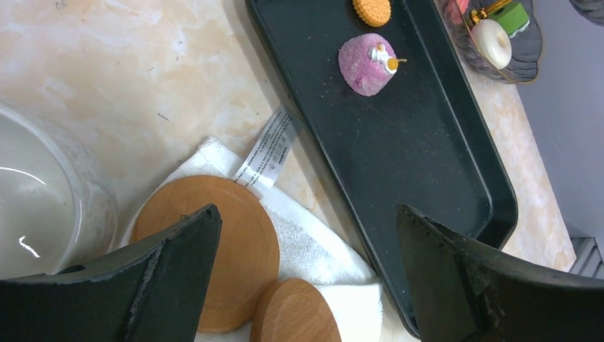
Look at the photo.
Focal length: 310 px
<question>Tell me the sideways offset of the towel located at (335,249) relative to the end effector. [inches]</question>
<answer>0.9 in to the right.</answer>
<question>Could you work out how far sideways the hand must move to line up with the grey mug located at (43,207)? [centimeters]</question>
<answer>13.3 cm to the left.</answer>
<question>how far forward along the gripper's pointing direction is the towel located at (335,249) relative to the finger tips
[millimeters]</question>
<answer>28 mm.</answer>
